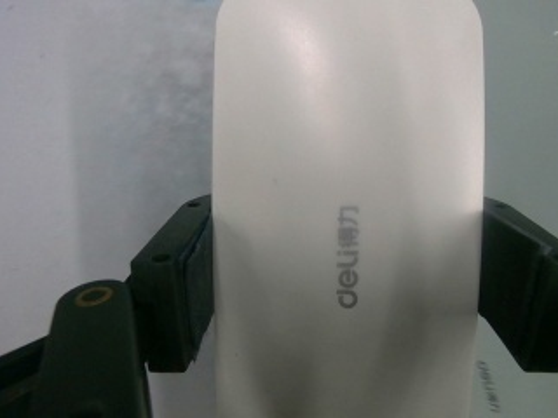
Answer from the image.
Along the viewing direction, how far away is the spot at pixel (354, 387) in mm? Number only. 88
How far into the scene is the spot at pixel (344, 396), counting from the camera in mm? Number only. 89
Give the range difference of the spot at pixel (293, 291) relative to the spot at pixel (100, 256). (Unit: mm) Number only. -60
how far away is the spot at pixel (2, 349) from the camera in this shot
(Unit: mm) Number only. 132
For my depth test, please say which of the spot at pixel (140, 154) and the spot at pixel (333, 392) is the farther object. spot at pixel (140, 154)
